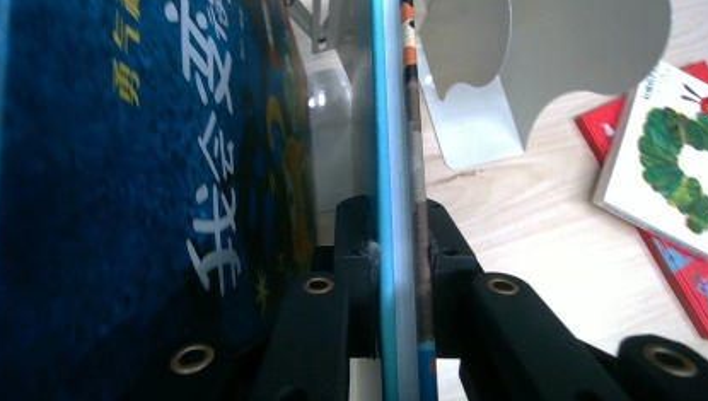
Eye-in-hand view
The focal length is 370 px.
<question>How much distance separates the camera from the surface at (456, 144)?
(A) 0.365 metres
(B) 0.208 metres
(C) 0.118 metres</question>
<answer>A</answer>
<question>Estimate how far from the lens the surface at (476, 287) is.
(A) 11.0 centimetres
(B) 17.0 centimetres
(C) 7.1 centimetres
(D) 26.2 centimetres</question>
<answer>C</answer>
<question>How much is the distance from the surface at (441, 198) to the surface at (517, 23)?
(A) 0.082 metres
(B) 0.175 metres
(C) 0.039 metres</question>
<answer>B</answer>
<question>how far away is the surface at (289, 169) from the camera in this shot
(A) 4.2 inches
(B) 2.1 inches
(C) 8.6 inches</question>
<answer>C</answer>
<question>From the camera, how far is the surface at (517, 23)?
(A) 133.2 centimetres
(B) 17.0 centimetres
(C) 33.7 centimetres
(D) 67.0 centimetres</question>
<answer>C</answer>
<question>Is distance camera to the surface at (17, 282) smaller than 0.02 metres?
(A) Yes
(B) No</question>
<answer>B</answer>
